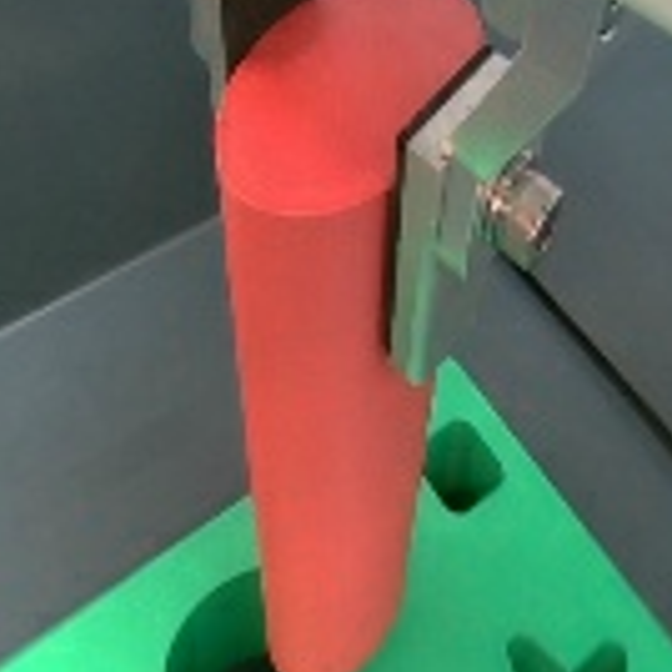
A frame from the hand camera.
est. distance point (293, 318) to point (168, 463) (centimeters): 22.8
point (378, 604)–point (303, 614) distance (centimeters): 2.1
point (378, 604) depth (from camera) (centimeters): 20.2
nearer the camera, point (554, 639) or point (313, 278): point (313, 278)
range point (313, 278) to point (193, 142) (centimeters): 29.4
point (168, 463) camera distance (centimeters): 34.0
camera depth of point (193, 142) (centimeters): 39.8
